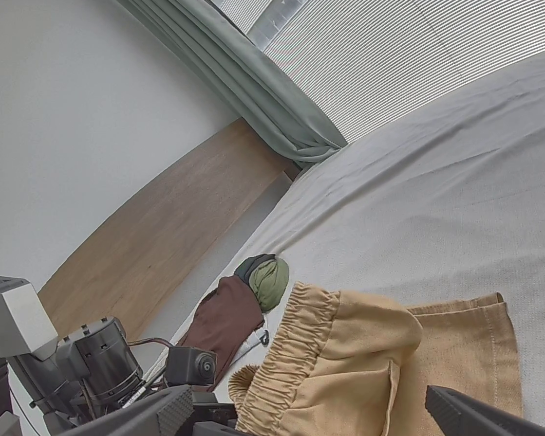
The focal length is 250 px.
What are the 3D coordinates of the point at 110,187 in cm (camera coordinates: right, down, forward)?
(-68.4, -14.8, 99.7)

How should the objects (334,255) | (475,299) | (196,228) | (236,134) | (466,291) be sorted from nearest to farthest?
(475,299) → (466,291) → (334,255) → (196,228) → (236,134)

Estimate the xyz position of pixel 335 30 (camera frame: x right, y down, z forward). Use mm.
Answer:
(253, -863, 1015)

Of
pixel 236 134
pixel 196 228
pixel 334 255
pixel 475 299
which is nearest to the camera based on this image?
pixel 475 299

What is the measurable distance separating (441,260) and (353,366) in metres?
0.21

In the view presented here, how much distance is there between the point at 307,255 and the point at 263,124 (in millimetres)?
971

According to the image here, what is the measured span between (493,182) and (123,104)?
4.729 ft

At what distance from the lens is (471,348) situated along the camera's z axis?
15.7cm

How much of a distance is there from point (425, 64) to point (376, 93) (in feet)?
0.86

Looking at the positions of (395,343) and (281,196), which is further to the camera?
(281,196)

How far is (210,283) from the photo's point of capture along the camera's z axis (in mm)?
1038

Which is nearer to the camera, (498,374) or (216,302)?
(498,374)

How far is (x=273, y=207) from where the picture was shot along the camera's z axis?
1.34 metres

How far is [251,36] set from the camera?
122.8 cm

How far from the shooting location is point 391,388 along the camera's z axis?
0.415 ft

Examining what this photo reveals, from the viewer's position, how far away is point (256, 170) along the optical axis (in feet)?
4.44

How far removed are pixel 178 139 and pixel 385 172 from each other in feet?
3.33

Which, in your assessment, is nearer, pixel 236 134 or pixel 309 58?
pixel 309 58

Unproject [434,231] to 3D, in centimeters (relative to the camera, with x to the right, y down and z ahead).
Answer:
(22.8, 1.2, 31.4)

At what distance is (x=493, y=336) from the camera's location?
0.15 metres

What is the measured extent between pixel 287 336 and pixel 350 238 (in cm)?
36.6

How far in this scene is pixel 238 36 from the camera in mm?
1177

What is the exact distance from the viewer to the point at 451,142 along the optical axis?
47.5cm
